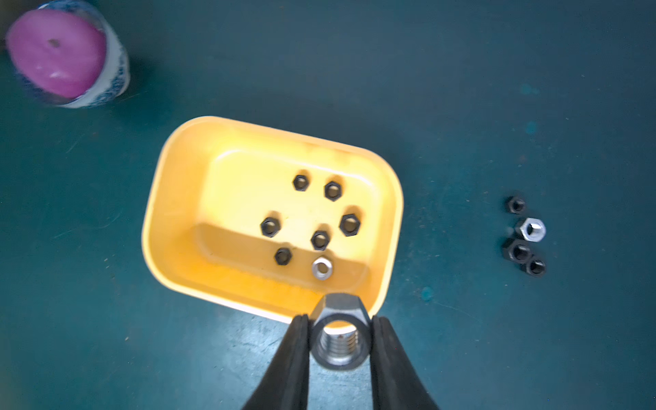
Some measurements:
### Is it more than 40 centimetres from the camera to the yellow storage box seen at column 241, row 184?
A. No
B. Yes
A. No

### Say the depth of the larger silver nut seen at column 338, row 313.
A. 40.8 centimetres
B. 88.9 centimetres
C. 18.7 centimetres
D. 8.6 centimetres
D. 8.6 centimetres

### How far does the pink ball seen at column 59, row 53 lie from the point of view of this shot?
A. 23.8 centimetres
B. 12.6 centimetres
A. 23.8 centimetres

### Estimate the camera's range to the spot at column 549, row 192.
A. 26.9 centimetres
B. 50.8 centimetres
A. 26.9 centimetres

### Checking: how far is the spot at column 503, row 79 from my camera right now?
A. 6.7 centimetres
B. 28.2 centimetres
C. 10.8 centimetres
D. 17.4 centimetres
B. 28.2 centimetres

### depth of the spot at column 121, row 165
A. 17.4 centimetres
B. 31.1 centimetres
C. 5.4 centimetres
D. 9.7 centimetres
B. 31.1 centimetres

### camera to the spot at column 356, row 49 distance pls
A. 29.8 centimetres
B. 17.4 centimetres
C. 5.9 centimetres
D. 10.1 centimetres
A. 29.8 centimetres

